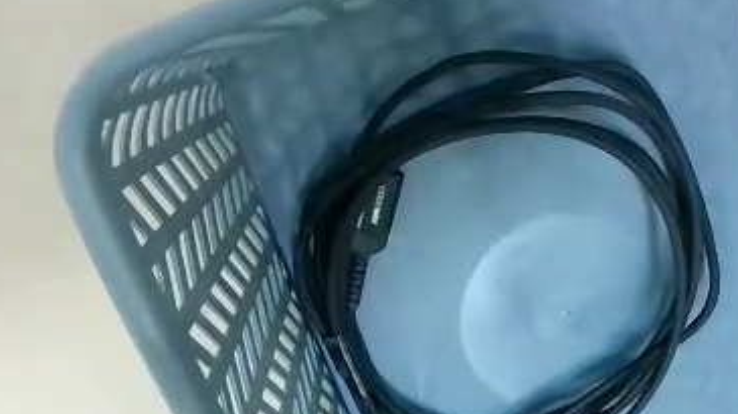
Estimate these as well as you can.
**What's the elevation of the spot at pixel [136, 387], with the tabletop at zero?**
Its height is 0.0 centimeters.

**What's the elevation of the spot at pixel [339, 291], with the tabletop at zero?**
It's 1.6 centimeters up.

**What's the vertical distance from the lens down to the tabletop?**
The camera is at 26.7 centimeters.

